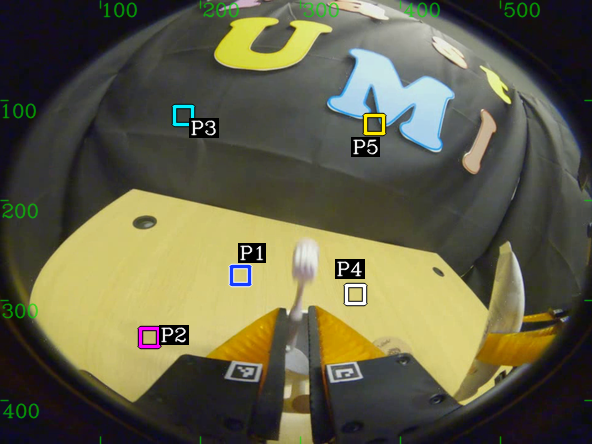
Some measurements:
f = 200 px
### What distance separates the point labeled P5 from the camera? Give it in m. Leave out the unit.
0.488

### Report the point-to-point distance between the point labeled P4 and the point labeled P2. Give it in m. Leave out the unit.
0.371

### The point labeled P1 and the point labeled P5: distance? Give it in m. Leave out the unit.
0.571

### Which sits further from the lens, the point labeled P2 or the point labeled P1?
point labeled P1

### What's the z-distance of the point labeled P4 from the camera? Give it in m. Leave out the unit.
0.363

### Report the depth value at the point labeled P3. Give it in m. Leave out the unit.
0.426

